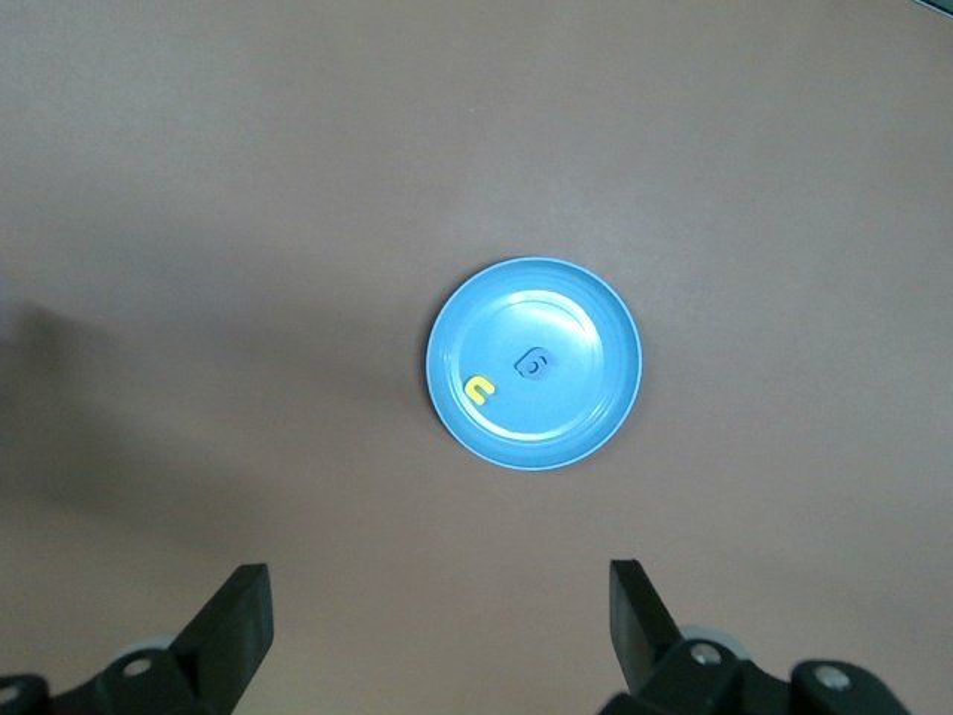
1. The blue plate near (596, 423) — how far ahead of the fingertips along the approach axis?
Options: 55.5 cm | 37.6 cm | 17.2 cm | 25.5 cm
37.6 cm
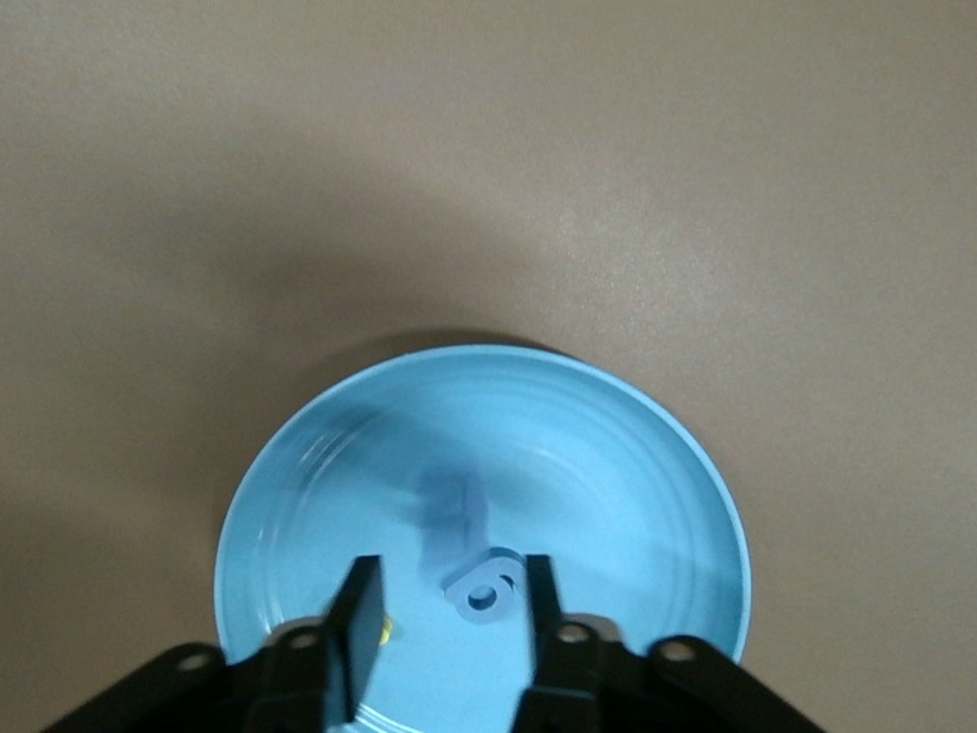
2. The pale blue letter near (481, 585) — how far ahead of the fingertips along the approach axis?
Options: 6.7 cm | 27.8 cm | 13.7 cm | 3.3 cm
6.7 cm
